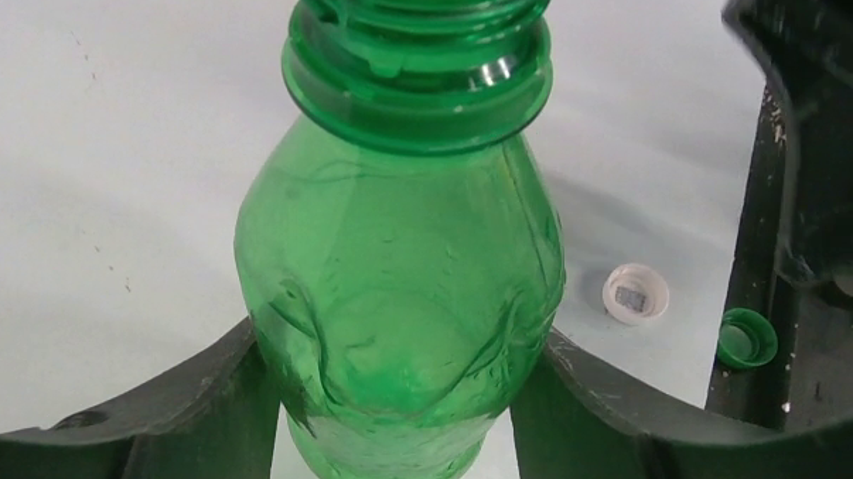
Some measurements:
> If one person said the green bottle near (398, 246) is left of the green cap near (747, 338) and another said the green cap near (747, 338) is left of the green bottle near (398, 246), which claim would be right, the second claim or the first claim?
The first claim
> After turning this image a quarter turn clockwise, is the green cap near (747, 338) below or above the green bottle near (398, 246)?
Below
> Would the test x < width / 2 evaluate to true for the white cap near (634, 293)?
No
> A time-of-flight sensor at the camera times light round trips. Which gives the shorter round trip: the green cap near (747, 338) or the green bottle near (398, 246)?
The green bottle
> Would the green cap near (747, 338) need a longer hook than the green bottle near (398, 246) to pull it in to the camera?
Yes
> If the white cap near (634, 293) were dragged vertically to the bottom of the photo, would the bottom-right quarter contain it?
Yes
